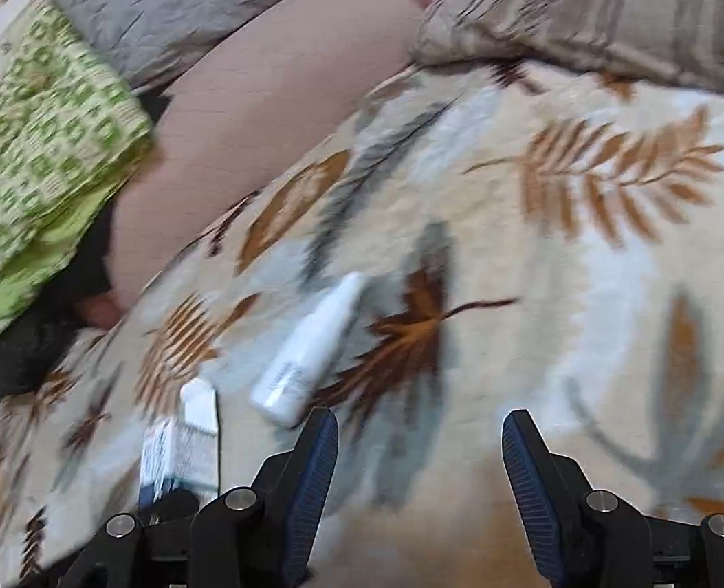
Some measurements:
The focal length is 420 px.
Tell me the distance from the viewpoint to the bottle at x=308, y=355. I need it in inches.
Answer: 9.0 inches
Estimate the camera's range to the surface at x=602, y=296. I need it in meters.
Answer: 0.164 meters
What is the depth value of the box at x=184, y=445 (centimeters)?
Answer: 22.6 centimeters
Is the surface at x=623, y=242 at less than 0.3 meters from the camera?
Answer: yes
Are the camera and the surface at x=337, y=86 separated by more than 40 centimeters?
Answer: yes
